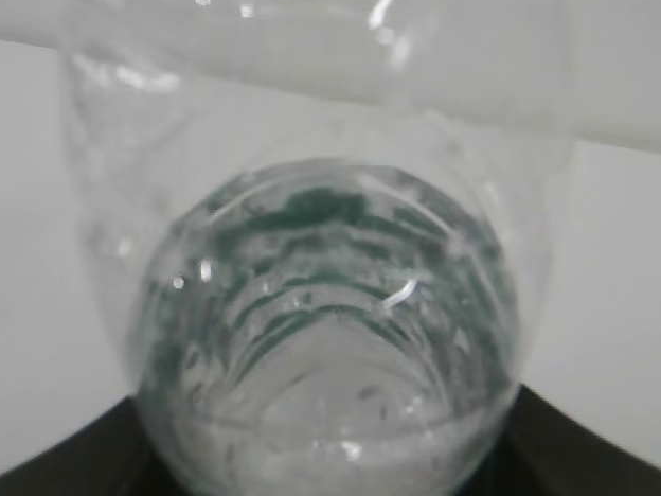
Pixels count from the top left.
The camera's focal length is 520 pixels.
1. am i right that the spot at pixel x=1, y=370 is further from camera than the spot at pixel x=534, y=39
no
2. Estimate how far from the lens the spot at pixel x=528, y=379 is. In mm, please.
199
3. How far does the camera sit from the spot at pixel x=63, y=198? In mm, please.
296
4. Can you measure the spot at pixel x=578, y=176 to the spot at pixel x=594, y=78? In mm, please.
82
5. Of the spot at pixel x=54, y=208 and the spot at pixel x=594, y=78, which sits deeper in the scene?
spot at pixel x=594, y=78
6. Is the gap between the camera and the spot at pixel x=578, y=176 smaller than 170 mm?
no
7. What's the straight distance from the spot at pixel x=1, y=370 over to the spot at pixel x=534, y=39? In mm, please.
344
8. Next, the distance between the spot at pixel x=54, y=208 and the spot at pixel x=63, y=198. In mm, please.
9
